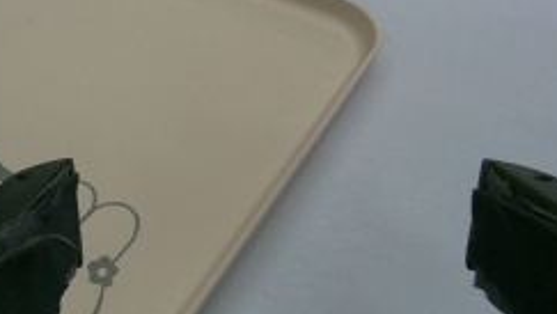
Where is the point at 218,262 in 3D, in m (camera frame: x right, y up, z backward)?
(-0.023, -0.040, -0.188)

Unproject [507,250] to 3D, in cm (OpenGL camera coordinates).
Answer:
(3.9, -1.6, -8.9)

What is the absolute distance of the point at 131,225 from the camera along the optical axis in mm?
195

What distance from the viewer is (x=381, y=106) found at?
0.799 ft

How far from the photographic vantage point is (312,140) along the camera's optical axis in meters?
0.219

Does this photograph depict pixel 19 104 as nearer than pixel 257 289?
No

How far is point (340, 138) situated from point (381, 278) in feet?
0.221

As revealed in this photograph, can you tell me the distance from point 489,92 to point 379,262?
11.2 centimetres

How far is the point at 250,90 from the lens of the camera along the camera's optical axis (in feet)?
0.795

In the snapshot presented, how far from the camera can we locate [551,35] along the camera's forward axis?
281 mm

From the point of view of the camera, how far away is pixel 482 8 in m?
0.293

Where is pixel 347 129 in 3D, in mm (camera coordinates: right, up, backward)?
(31, 13, -234)

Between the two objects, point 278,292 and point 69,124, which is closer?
point 278,292

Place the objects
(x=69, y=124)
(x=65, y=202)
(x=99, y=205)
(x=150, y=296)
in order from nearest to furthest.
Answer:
(x=65, y=202)
(x=150, y=296)
(x=99, y=205)
(x=69, y=124)

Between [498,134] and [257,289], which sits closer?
[257,289]

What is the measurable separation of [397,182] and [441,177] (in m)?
0.019

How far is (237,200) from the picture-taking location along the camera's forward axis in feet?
0.674

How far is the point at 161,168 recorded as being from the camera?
21.2 cm

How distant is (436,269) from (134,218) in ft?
0.391

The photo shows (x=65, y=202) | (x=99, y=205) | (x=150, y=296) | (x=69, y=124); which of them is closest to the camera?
(x=65, y=202)

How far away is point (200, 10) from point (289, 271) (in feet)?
0.527

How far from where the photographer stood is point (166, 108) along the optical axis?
0.762 feet
